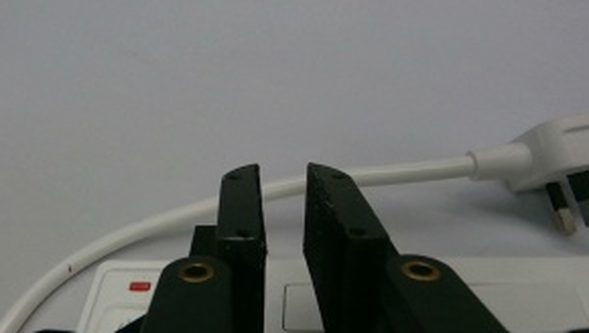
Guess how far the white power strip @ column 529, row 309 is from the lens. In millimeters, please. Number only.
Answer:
115
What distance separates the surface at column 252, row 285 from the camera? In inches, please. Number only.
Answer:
2.9
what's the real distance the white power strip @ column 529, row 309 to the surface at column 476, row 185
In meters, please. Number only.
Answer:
0.065
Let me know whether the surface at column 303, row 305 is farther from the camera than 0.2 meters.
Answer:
Nope
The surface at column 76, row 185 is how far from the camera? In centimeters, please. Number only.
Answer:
19.4
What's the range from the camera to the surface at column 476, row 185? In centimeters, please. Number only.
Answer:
17.3
